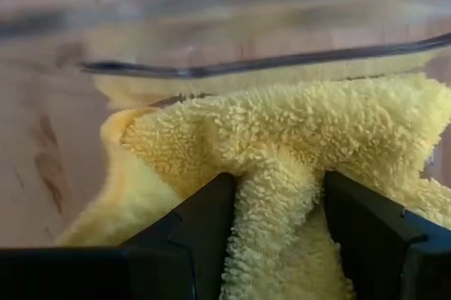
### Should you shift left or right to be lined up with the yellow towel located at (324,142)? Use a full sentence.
The side of the gripper that the yellow towel located at (324,142) is on is the right.

